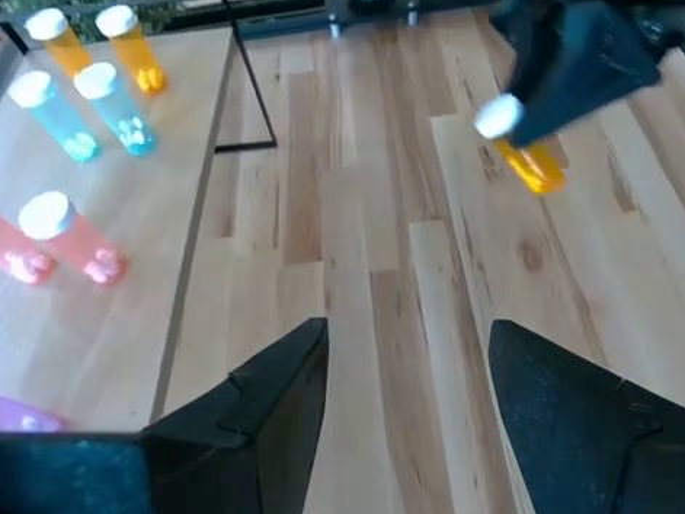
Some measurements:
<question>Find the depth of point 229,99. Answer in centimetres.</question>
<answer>approx. 61.5 centimetres</answer>
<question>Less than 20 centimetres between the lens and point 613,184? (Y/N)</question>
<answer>N</answer>
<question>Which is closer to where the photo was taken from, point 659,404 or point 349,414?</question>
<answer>point 659,404</answer>
